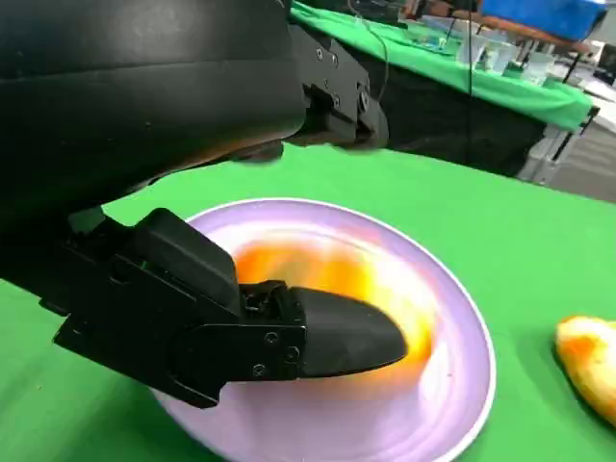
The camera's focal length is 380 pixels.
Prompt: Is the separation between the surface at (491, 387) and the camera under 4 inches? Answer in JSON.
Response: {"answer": false}

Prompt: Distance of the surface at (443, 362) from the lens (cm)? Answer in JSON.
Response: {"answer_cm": 21.1}

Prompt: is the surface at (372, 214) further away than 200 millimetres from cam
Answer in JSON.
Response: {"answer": true}

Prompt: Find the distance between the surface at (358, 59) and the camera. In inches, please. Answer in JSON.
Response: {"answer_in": 30.4}

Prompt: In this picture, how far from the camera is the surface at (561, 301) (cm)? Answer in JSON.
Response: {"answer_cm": 29.4}

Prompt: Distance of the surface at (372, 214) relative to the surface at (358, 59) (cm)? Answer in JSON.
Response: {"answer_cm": 55.1}

